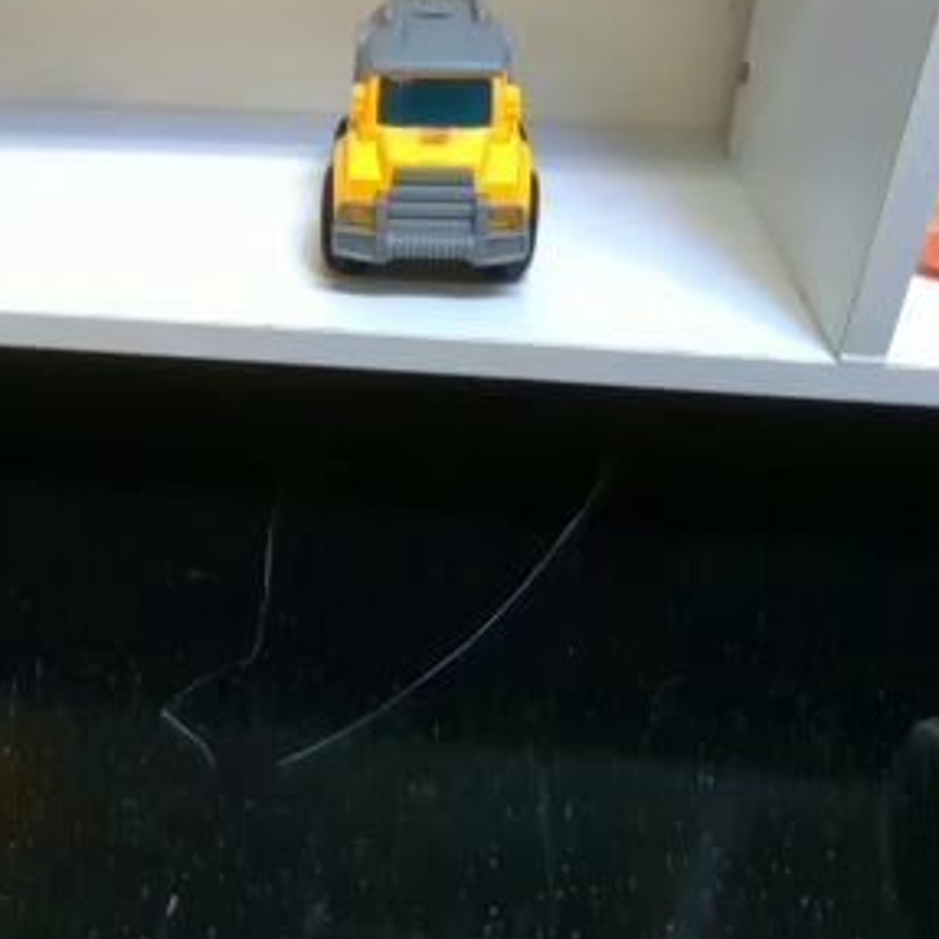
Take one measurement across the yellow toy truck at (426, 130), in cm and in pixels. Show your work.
Physical span ≈ 5.2 cm
Edges: (340, 129), (526, 133)
Apparent span = √((526 − 340)² + (133 − 129)²) = 186 px
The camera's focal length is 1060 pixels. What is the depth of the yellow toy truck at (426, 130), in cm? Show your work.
Depth = focal length × physical span ÷ apparent span = 1060 × 5.2 ÷ 186 = 29.6 cm
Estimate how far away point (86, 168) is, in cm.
40.6
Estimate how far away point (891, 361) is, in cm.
28.3
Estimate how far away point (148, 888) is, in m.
0.255
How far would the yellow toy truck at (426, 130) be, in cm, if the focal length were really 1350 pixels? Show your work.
Depth = focal length × physical span ÷ apparent span = 1350 × 5.2 ÷ 186 = 37.7 cm
